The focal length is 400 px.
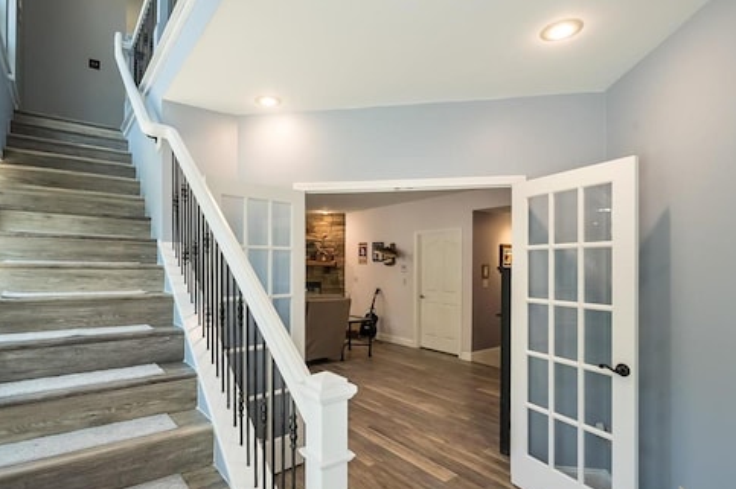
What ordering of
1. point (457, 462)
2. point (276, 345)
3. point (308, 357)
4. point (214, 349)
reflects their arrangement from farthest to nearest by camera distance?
1. point (308, 357)
2. point (457, 462)
3. point (214, 349)
4. point (276, 345)

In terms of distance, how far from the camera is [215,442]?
1.65 metres

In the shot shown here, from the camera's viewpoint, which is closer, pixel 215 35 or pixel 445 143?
pixel 215 35

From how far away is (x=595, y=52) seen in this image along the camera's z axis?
7.48 feet

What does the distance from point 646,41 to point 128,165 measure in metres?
3.78

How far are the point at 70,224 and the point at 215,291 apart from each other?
57.8 inches

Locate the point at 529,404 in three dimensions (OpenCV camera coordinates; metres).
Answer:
(1.00, 1.02, 2.56)

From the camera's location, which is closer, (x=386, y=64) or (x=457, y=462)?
(x=386, y=64)

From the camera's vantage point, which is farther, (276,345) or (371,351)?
(371,351)

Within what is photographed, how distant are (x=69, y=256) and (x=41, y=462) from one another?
1.49 metres

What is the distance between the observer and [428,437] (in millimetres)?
3194

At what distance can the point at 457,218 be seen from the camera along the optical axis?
6505mm

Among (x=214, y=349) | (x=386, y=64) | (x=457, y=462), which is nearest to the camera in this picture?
(x=214, y=349)

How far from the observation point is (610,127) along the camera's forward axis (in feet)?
8.87

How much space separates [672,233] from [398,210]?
213 inches

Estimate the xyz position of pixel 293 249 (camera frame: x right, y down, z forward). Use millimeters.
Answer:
(-553, 42, 2846)

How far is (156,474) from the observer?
1.52m

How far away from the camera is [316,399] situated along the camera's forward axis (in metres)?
1.13

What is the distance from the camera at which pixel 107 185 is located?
311cm

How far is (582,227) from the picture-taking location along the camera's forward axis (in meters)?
2.33

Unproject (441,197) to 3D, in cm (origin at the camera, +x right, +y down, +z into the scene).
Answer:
(113, -73, 668)

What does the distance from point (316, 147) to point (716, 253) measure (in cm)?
233

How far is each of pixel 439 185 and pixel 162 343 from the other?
207cm
